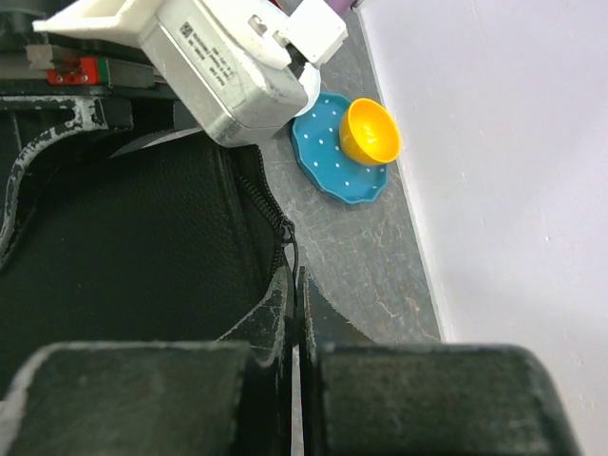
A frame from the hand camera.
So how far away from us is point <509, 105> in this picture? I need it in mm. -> 576
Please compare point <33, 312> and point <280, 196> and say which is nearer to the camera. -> point <33, 312>
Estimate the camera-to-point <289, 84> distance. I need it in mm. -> 120
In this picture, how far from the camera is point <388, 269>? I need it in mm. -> 615
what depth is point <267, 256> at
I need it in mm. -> 142
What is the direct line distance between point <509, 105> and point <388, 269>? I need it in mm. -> 319
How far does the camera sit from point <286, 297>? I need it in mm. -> 114
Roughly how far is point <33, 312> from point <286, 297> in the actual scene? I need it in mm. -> 126
